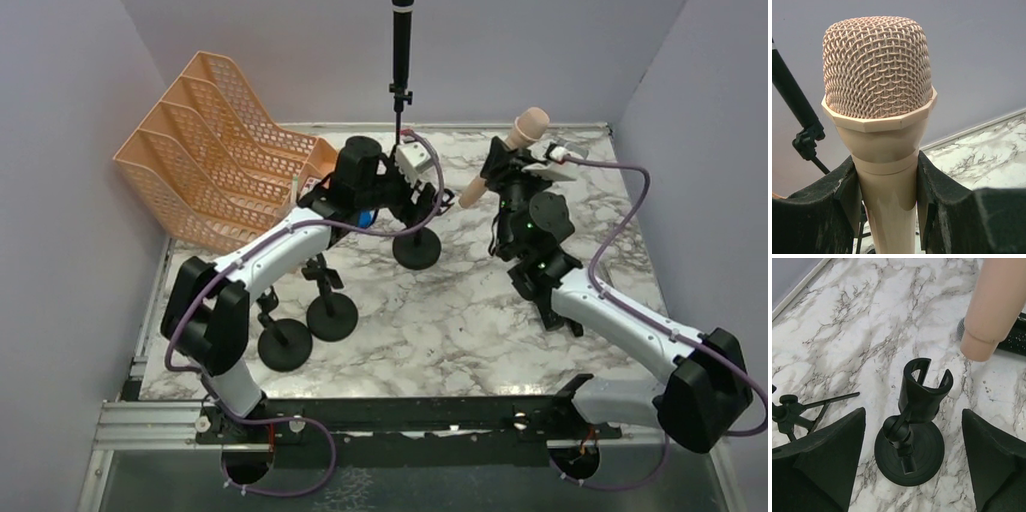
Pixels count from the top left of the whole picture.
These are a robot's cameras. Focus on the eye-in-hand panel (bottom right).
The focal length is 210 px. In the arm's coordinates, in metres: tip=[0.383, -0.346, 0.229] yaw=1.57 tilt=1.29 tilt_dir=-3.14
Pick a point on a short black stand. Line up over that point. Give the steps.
Short black stand: at (924, 390)
Going straight down, the gripper lands at: (915, 421)
Gap right in the image ~ 0.007 m
Gap up in the image ~ 0.016 m
Image right, in the arm's axes = (cos(yaw), sin(yaw)) = (cos(1.57), sin(1.57)) = (0.001, 1.000)
Image up, in the arm's axes = (-sin(yaw), cos(yaw)) = (-1.000, 0.001)
Move = gap right * image right + gap up * image up = 0.007 * (0.001, 1.000) + 0.016 * (-1.000, 0.001) = (-0.016, 0.007) m
New position = tip + move = (0.383, -0.346) + (-0.016, 0.007) = (0.367, -0.339) m
Distance to move = sqrt((-0.016)**2 + 0.007**2) = 0.017 m
Lined up to begin with (within 0.02 m)? 0.017 < 0.02, so yes
